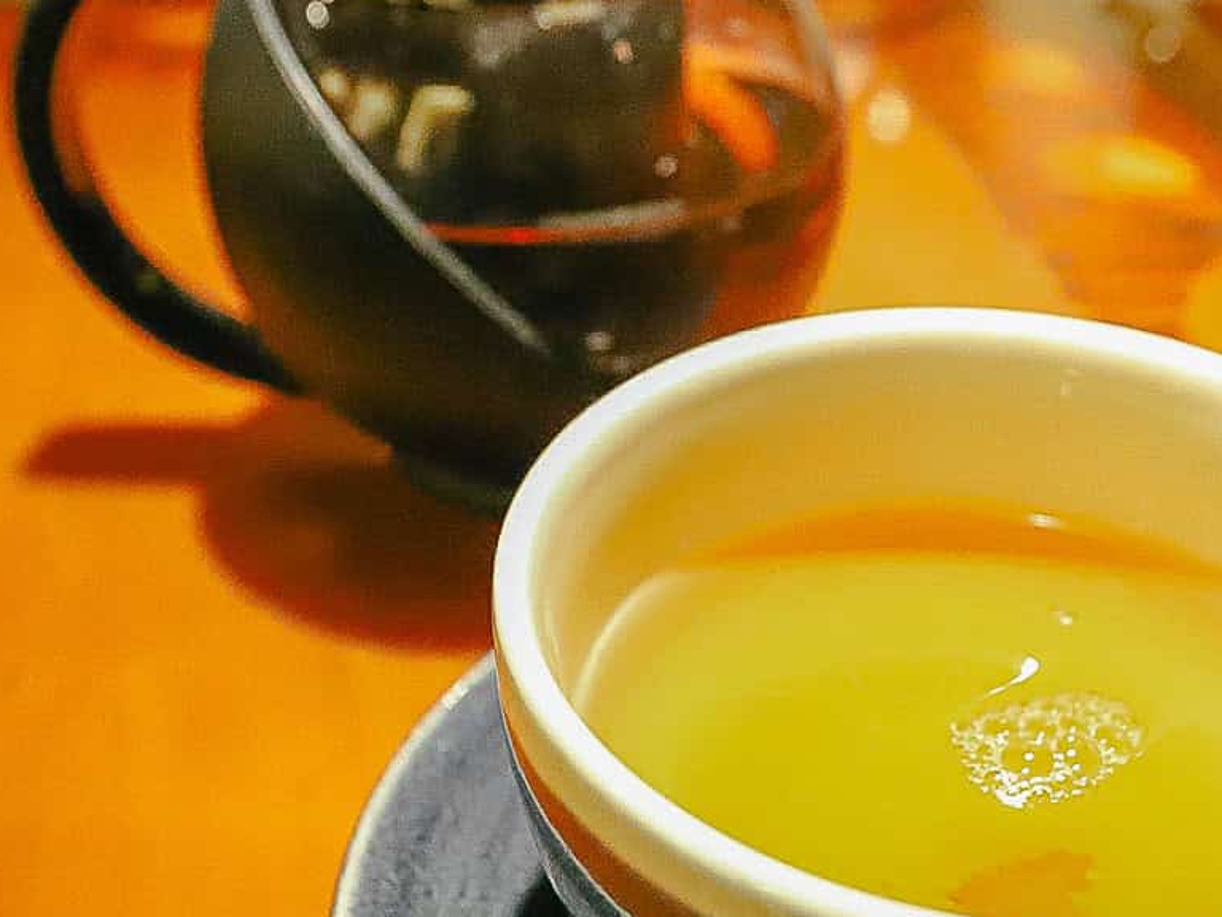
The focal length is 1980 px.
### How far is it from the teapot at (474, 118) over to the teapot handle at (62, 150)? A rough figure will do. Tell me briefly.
Approximately 8 cm.

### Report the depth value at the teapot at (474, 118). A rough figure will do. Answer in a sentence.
The camera is 33 cm from the teapot at (474, 118).

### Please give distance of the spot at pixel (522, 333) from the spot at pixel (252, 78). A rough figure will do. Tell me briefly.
Estimated: 6 cm.

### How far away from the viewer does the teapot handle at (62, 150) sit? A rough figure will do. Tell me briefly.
36 cm from the camera.

